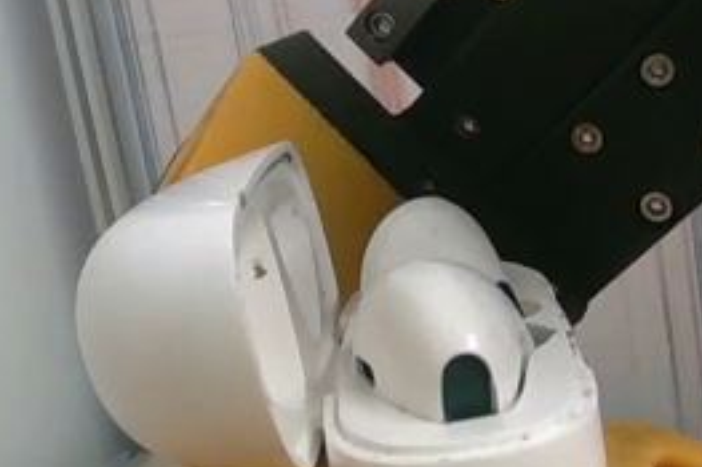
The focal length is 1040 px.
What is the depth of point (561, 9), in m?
0.16
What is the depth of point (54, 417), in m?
0.89
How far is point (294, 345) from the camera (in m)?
0.08
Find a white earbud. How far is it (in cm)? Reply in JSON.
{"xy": [441, 345], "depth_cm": 7.2}
